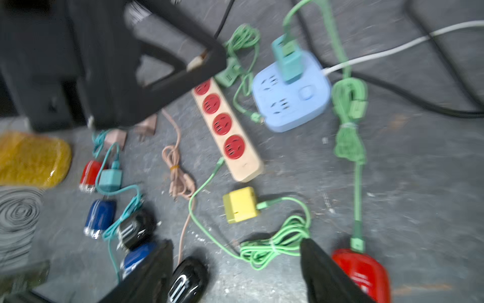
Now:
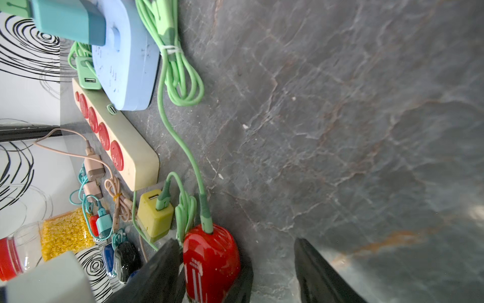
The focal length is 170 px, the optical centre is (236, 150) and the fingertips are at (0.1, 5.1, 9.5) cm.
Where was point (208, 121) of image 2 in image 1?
[340, 175]
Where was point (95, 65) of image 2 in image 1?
[258, 82]
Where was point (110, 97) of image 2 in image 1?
[263, 110]
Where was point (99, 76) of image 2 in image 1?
[258, 90]
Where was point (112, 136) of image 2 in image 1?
[236, 130]
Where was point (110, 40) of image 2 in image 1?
[297, 86]
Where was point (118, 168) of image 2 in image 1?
[229, 156]
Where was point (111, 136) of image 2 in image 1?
[234, 129]
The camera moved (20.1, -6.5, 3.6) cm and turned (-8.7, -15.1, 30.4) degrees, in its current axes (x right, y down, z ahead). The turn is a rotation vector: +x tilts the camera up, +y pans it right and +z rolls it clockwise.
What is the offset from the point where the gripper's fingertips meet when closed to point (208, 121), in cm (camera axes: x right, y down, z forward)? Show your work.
Same point in image 1: (340, 175)
Lens distortion: small
Without the rotation = (340, 175) rotated by (8.7, 15.1, -30.4) degrees = (406, 69)
Parallax in x = 406 - 208 = 198 px
Pixels from centre = 406 - 236 = 170 px
Depth = (focal length × move right - pixels from centre × move ahead) / parallax = (170 × 20.1 - 170 × 3.6) / 198 = (3417 - 612) / 198 = 2805 / 198 = 14.2 cm
Right of the camera = (x - centre x) × depth / focal length = (208 - 236) × 14.2 / 170 = -2.3 cm
Down from the camera = (y - centre y) × depth / focal length = (121 - 150) × 14.2 / 170 = -2.4 cm
From the fingertips = (right, down, depth) - fingertips = (-2.3, -2.4, 14.2) - (0.1, 5.1, 9.5) = (-2.4, -7.5, 4.7) cm
Would the fingertips close on that exact spot? no
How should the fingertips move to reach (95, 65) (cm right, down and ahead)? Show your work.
Same point in image 1: (258, 82)
Lens distortion: small
Without the rotation = (258, 82) rotated by (8.7, 15.1, -30.4) degrees = (257, 33)
Parallax in x = 257 - 95 = 162 px
Pixels from centre = 257 - 236 = 21 px
Depth = (focal length × move right - pixels from centre × move ahead) / parallax = (170 × 20.1 - 21 × 3.6) / 162 = (3417 - 75.6) / 162 = 3341.4 / 162 = 20.6 cm
Right of the camera ≈ -17.2 cm
Down from the camera ≈ -9.7 cm
From the fingertips = (right, down, depth) - fingertips = (-17.2, -9.7, 20.6) - (0.1, 5.1, 9.5) = (-17.3, -14.8, 11.1) cm
Would the fingertips close on that exact spot? no
